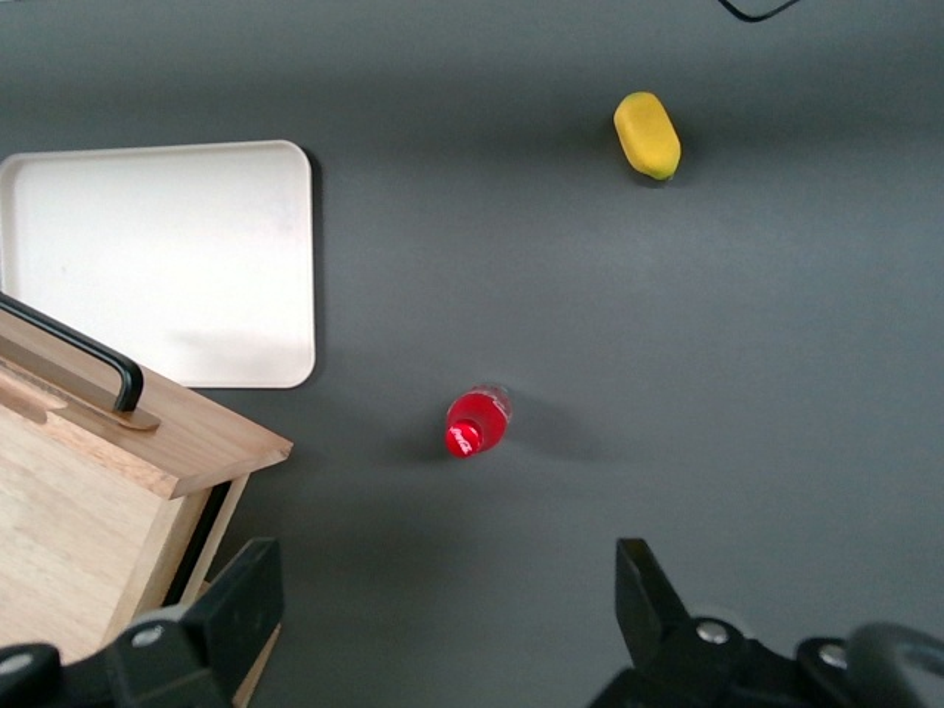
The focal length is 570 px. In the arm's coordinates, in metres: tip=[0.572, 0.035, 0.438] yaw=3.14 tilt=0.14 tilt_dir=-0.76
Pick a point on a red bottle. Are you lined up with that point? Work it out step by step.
Red bottle: at (475, 424)
Spot straight below the gripper: (516, 390)
Gap right in the image ≈ -0.023 m
Gap up in the image ≈ -0.009 m
Image right, in the arm's axes = (cos(yaw), sin(yaw)) = (cos(3.14), sin(3.14)) = (-1.000, 0.002)
Image up, in the arm's axes = (-sin(yaw), cos(yaw)) = (-0.002, -1.000)
Move = gap right × image right + gap up × image up = -0.023 × (-1.000, 0.002) + (-0.009) × (-0.002, -1.000) = (0.023, 0.009) m
Goal = tip + move = (0.572, 0.035) + (0.023, 0.009) = (0.595, 0.044) m
Length of the move = √(0.023² + 0.009²) = 0.025 m
Lined up (within 0.02 m)? 0.025 ≥ 0.02, so no
